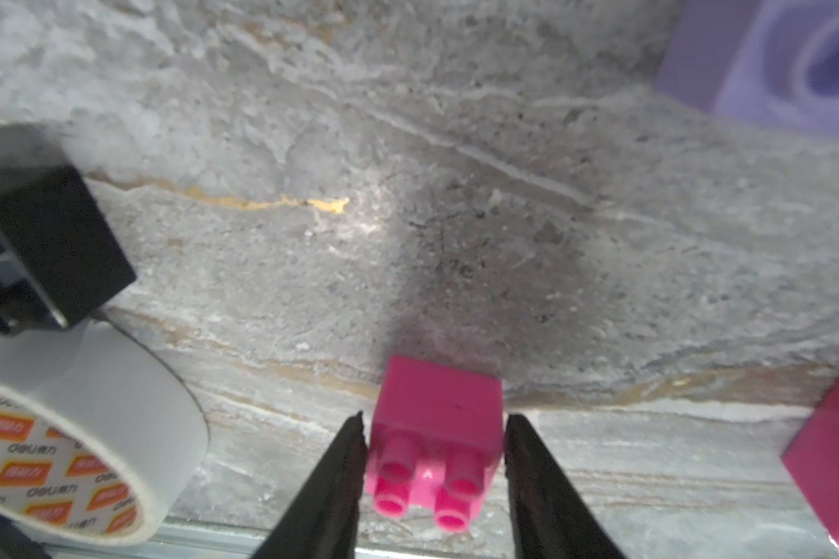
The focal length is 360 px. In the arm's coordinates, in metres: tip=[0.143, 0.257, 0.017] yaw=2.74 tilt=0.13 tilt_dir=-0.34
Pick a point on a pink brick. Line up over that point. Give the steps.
Pink brick: pixel (436, 441)
Where the gripper would land: (441, 437)
Gap right in the picture ≈ -0.001 m
Gap up in the picture ≈ 0.009 m
Picture right, in the arm's axes = (cos(yaw), sin(yaw)) = (cos(2.74), sin(2.74)) = (-0.920, 0.391)
Picture up, in the arm's axes = (-sin(yaw), cos(yaw)) = (-0.391, -0.920)
Move = gap right * picture right + gap up * picture up = -0.001 * (-0.920, 0.391) + 0.009 * (-0.391, -0.920) = (-0.003, -0.009) m
New position = tip + move = (0.143, 0.257) + (-0.003, -0.009) = (0.140, 0.248) m
Length of the move = sqrt((-0.003)^2 + (-0.009)^2) = 0.009 m
Lined up already (within 0.02 m)? 0.009 < 0.02, so yes
